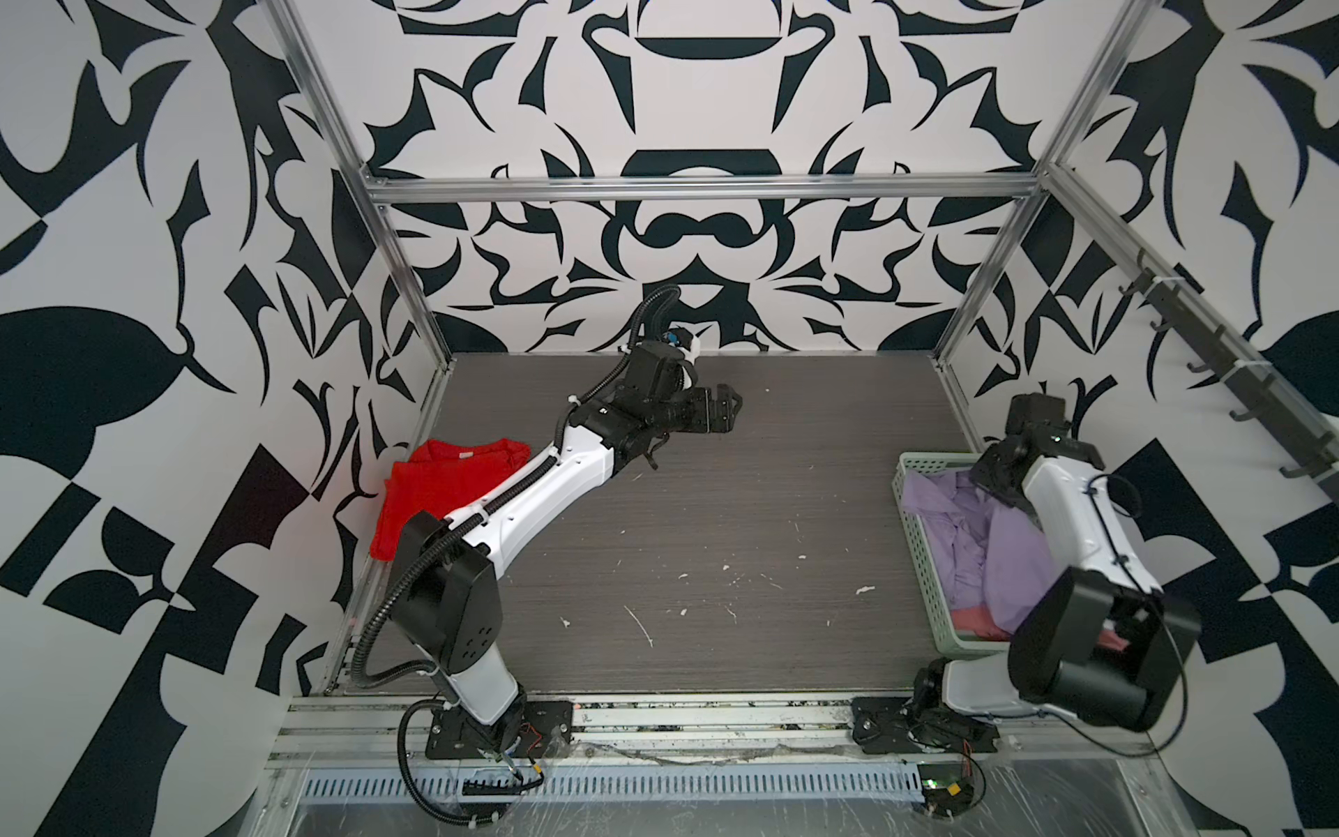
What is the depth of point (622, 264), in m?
1.109
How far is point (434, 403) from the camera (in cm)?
120.7
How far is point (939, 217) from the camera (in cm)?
101.7
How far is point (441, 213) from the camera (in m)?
1.015
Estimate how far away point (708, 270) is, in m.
1.120
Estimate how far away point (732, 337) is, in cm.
125.6
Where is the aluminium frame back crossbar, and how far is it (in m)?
(383, 192), 0.953 m
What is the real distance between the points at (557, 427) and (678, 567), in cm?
44.9
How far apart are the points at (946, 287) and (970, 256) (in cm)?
8.8
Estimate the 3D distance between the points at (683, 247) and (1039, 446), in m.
0.717
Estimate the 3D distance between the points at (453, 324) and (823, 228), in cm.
83.7
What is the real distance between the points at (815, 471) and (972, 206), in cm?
58.8
